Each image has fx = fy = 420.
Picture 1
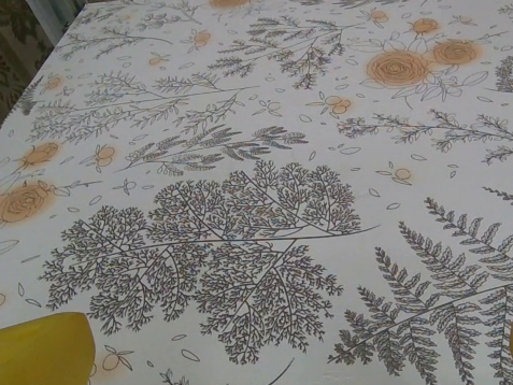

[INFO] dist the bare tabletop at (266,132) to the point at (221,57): 0.09 m
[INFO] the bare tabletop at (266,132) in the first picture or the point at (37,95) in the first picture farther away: the point at (37,95) in the first picture
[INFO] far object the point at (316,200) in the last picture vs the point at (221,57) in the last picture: the point at (221,57) in the last picture
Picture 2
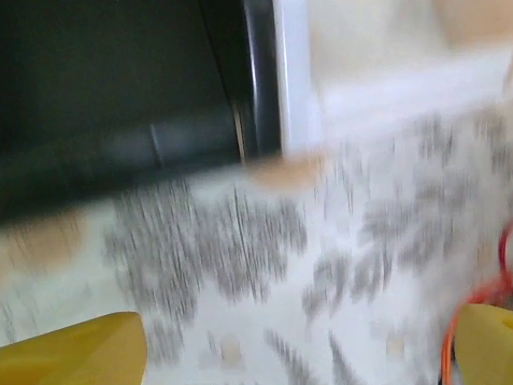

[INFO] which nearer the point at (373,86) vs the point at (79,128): the point at (373,86)
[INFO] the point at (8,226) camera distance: 0.15 m
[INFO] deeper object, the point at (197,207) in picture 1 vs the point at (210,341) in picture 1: the point at (197,207) in picture 1
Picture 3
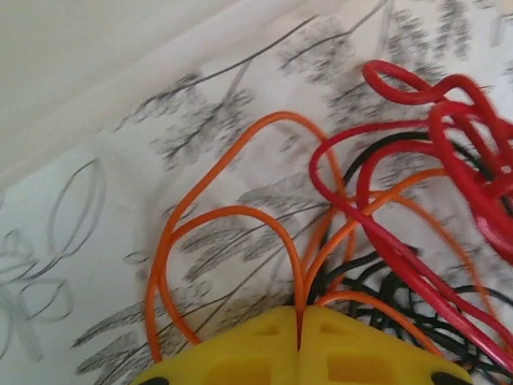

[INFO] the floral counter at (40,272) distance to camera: 0.09 m
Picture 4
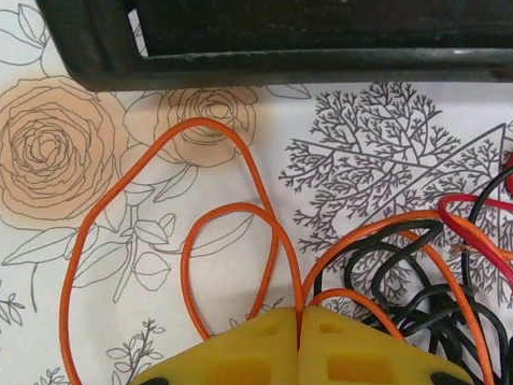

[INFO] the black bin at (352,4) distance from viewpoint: 0.07 m
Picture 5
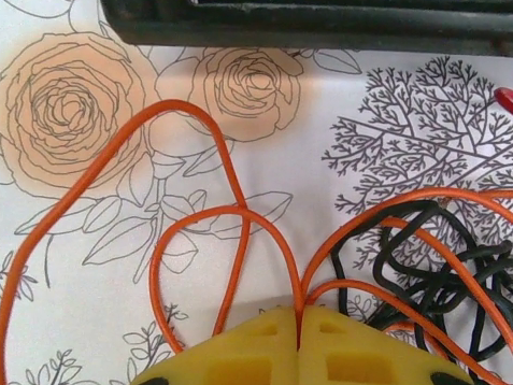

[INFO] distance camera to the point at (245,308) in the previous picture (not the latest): 0.11 m
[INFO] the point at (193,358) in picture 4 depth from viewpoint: 0.07 m
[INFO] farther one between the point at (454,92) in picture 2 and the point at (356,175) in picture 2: the point at (356,175) in picture 2
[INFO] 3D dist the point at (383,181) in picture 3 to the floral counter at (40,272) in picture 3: 0.08 m
